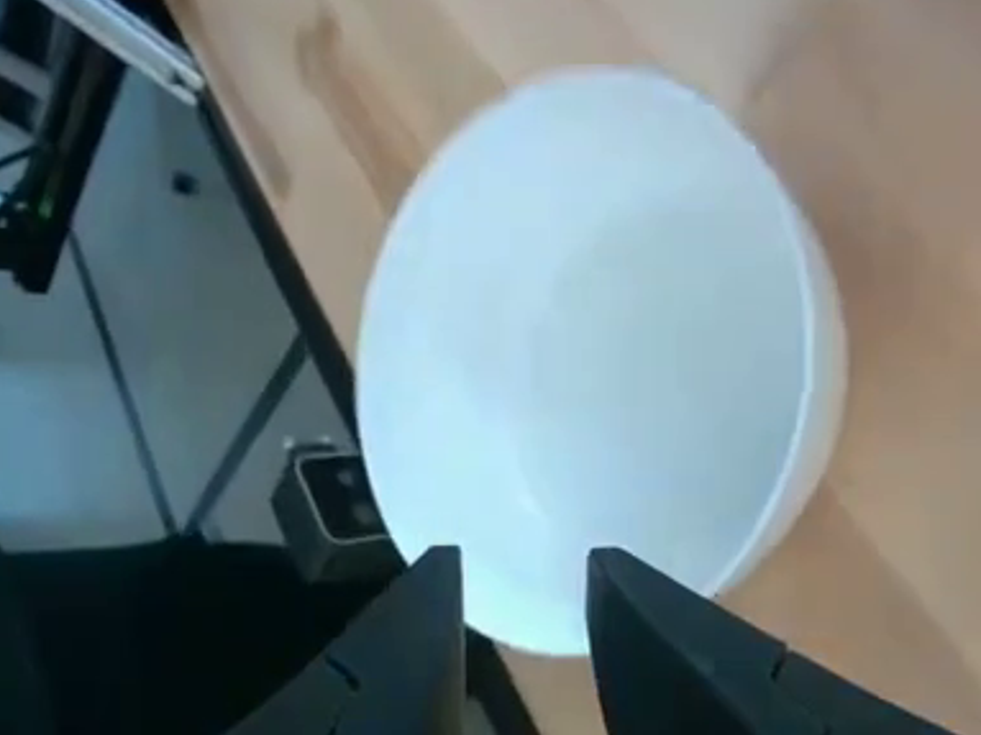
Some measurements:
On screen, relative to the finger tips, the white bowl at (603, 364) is higher.
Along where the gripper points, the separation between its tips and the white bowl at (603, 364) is 7.1in.
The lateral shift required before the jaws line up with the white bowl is 1.4in to the right.
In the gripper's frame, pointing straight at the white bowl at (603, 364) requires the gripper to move down.
